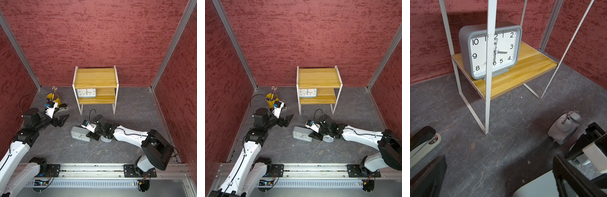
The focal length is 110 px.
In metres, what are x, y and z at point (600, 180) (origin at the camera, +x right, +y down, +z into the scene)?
(0.154, 0.130, 0.204)

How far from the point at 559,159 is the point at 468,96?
408 millimetres

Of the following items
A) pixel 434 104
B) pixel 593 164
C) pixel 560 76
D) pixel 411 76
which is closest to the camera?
pixel 593 164

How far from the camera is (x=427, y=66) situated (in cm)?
45.6

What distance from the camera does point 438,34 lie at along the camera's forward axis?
0.413 metres

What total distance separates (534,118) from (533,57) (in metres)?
0.210

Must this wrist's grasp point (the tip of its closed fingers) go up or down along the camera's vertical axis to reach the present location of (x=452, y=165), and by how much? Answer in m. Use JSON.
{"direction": "down", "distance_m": 0.117}

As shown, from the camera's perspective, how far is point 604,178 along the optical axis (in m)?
0.200

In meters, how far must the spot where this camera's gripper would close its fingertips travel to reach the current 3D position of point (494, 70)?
0.230

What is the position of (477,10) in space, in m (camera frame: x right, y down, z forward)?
(-0.132, -0.348, 0.451)

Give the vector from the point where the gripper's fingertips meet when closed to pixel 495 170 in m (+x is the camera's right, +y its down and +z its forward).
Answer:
(-0.028, 0.131, 0.201)

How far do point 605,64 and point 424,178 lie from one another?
2.865 feet

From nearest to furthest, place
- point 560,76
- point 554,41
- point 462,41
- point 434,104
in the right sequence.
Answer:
1. point 462,41
2. point 434,104
3. point 560,76
4. point 554,41

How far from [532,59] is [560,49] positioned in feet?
1.843

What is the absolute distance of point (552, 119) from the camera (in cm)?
44.6

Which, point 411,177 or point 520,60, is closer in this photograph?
point 411,177

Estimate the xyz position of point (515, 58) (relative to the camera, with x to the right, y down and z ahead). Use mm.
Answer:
(20, -106, 318)

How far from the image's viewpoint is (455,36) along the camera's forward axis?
1.503 feet

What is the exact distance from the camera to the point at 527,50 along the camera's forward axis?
427 millimetres

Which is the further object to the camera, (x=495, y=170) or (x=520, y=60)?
(x=520, y=60)

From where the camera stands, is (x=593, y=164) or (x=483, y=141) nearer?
(x=593, y=164)

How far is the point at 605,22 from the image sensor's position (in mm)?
612

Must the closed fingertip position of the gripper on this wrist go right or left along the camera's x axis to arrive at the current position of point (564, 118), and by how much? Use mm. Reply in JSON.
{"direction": "right", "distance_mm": 162}

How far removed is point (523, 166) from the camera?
0.316 meters

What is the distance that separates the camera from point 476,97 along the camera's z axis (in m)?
0.447

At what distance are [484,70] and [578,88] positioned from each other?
1.761 ft

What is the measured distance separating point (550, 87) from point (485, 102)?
42.4 cm
